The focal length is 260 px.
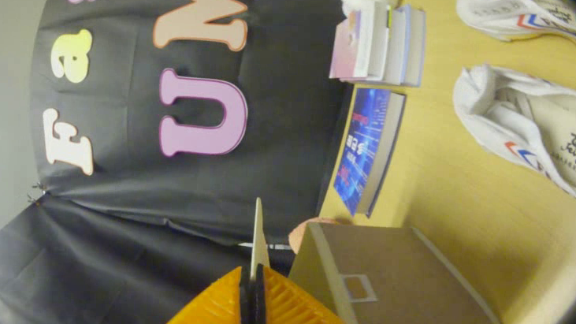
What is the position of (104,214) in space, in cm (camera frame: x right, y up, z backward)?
(-78.3, -25.8, -89.1)

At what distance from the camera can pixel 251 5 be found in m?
0.688

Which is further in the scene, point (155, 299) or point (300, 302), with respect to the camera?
point (155, 299)

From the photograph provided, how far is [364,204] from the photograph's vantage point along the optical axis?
0.484m

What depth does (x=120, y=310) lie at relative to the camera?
21.75 inches

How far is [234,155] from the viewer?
860 mm

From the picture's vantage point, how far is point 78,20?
2.051ft

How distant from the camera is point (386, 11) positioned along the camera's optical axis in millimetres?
355

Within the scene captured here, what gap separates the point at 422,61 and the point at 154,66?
79.2 centimetres

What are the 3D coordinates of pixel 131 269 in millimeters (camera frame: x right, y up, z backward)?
(-534, -433, -707)

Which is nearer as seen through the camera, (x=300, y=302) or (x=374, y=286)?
(x=300, y=302)

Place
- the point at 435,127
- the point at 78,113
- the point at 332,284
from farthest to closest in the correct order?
the point at 78,113 > the point at 435,127 > the point at 332,284

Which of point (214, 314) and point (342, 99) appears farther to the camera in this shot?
point (342, 99)

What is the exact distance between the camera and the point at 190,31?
704 mm

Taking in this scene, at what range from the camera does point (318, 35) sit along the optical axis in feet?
2.402

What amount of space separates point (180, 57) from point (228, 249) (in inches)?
31.74

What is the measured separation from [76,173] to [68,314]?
0.698 metres

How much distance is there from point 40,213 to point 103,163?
49.5 centimetres

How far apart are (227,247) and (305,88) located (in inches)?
27.71

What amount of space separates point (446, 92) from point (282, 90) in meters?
0.558

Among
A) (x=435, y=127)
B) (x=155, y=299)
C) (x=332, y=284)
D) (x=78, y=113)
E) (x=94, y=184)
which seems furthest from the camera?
(x=94, y=184)

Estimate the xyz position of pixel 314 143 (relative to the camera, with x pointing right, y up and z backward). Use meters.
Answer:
(0.088, 0.069, -0.857)

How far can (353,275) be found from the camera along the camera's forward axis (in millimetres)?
206
